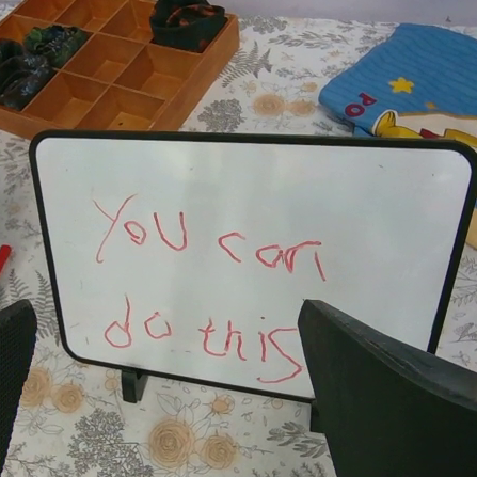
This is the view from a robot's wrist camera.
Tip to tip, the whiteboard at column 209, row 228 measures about 29.7 centimeters.
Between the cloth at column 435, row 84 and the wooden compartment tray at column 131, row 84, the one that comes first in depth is the cloth.
